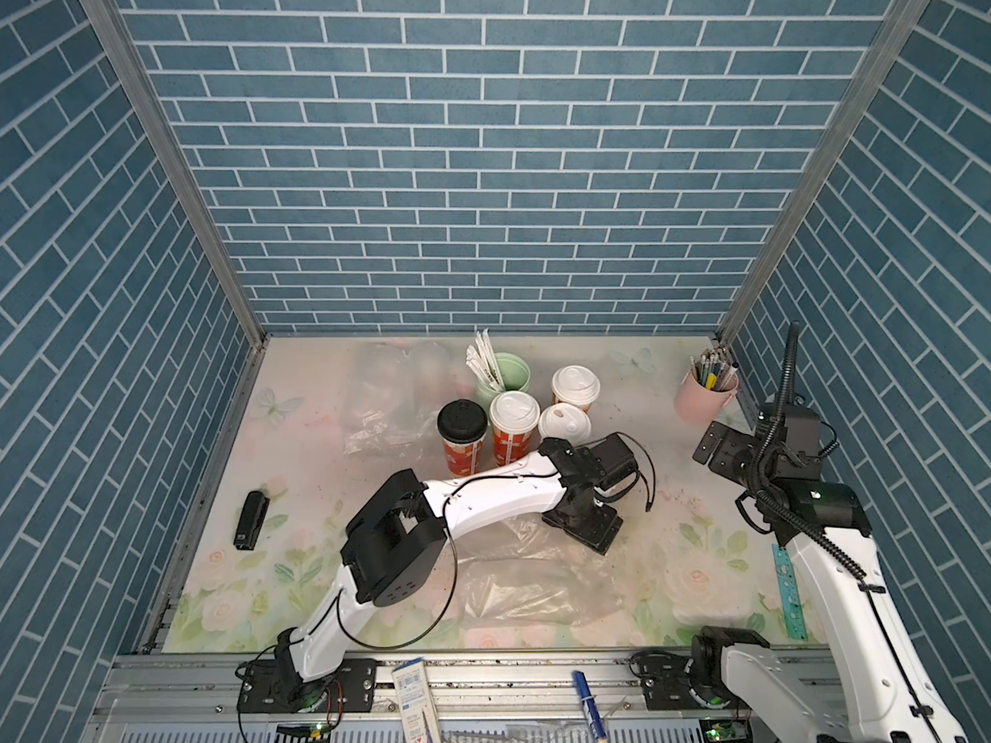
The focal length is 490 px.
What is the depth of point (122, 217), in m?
0.796
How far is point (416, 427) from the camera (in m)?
1.019
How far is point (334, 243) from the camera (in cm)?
106.2
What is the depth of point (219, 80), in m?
0.821
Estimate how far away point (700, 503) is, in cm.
95.1
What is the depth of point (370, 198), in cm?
98.2
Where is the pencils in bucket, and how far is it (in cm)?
(717, 370), 96.5 cm
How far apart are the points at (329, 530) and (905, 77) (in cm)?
120.3
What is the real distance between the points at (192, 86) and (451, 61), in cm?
43.9
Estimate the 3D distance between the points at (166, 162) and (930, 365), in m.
1.293
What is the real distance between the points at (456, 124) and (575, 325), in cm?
57.8
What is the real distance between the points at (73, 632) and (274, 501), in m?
0.337
